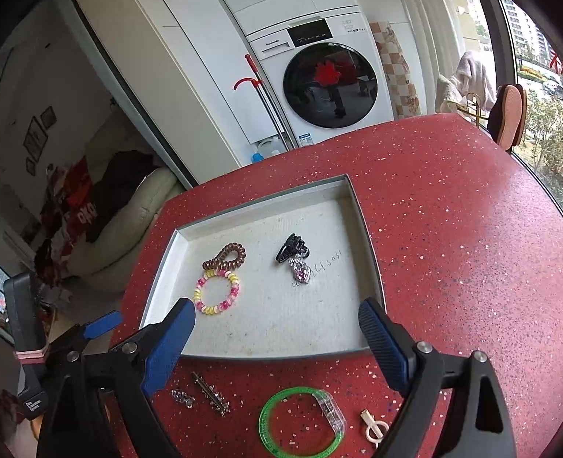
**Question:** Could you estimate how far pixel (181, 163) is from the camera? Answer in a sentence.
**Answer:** Pixel (181, 163) is at a depth of 1047 millimetres.

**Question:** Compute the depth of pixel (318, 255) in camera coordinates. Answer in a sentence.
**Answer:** Seen from the camera, pixel (318, 255) lies at a depth of 248 millimetres.

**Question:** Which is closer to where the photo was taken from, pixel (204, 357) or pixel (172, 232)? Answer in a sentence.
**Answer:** Comparing pixel (204, 357) and pixel (172, 232), the smaller distance from the camera belongs to pixel (204, 357).

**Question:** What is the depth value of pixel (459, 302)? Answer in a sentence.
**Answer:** Relative to the camera, pixel (459, 302) sits at a depth of 151 millimetres.

